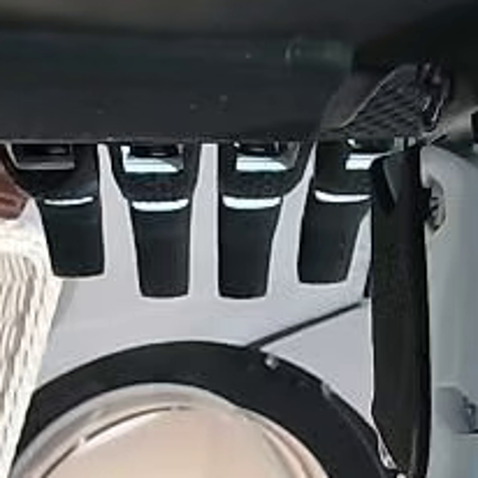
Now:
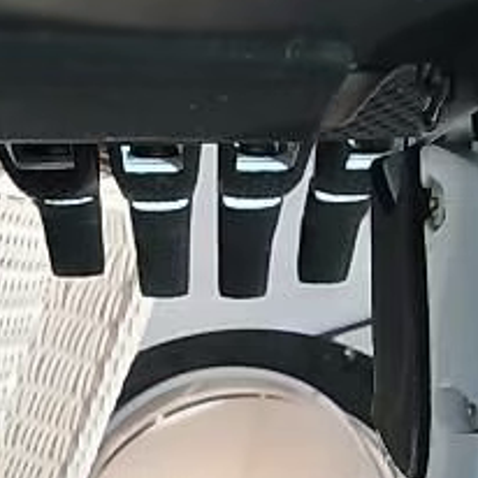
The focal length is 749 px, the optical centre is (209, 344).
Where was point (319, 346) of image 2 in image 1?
[245, 357]
